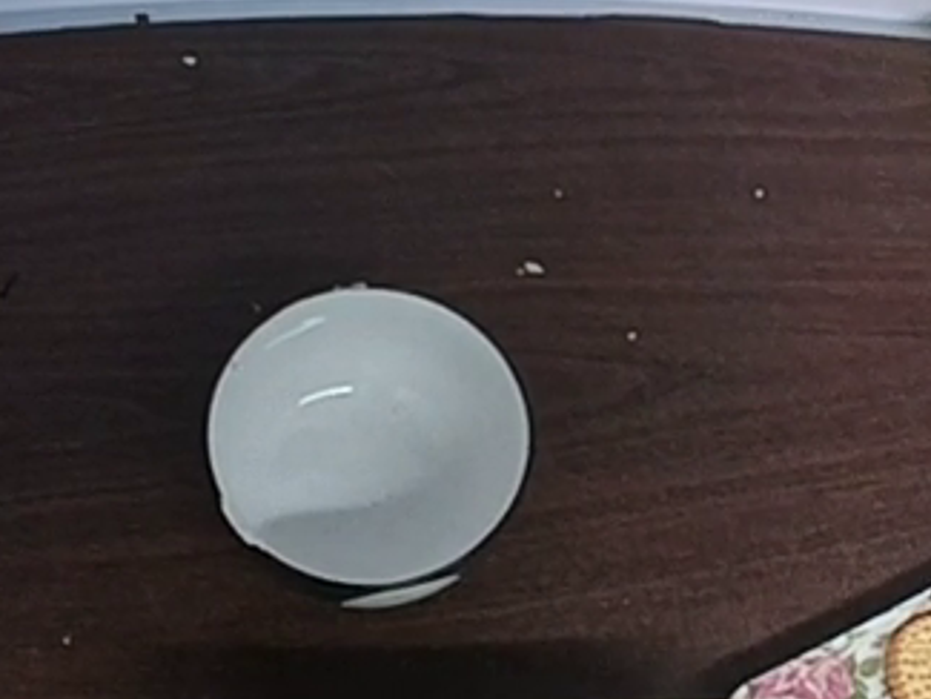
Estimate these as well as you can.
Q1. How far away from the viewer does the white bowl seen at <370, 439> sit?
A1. About 36.7 cm

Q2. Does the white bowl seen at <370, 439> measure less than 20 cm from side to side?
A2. Yes

